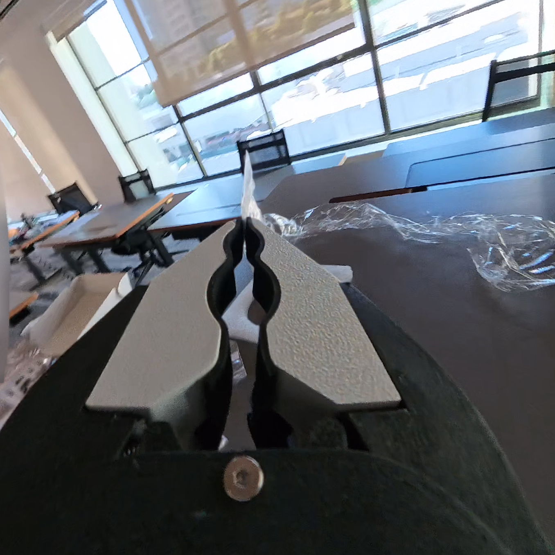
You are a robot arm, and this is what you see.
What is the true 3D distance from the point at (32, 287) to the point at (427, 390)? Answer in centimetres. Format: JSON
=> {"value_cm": 539.9}
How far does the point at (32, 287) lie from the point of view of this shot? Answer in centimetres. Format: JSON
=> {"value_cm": 425.1}
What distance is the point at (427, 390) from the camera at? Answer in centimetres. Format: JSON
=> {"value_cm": 7.3}
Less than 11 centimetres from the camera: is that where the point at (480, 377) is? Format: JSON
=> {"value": false}
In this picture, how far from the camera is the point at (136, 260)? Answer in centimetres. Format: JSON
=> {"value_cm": 384.0}
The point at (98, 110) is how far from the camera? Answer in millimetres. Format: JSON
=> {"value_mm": 4278}
